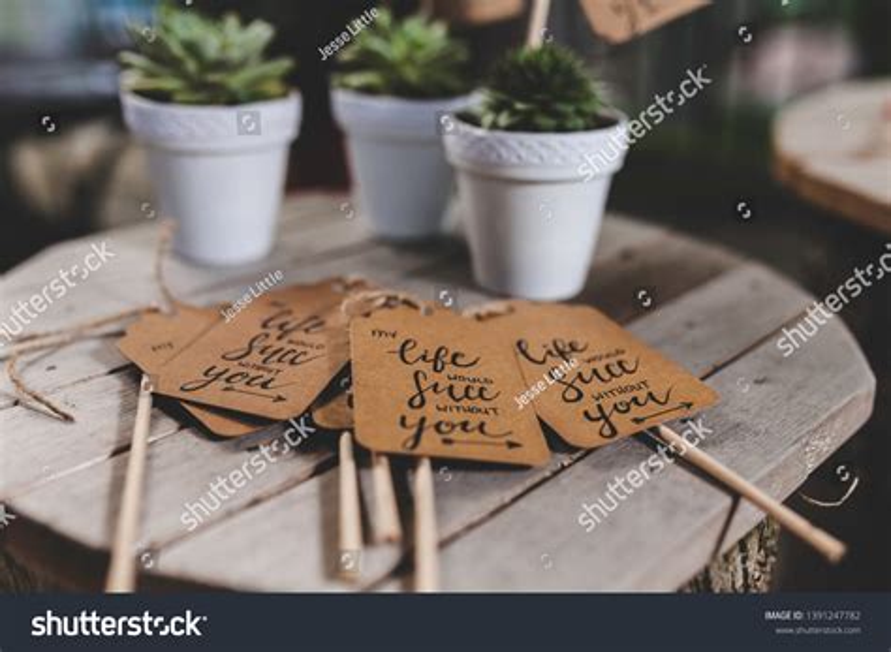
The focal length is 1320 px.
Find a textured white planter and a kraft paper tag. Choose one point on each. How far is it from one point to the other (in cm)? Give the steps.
Textured white planter: pixel (534, 203), depth ≈ 51.7 cm
Kraft paper tag: pixel (596, 374), depth ≈ 45.8 cm
Difference across the image ≈ 6.7 cm
Depth difference = 51.7 - 45.8 = 5.9 cm
Total distance = √(difference across the image² + depth difference²) = √(6.7² + 5.9²) = 8.9 cm
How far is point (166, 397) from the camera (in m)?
0.451
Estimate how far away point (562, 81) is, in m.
0.513
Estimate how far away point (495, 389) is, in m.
0.442
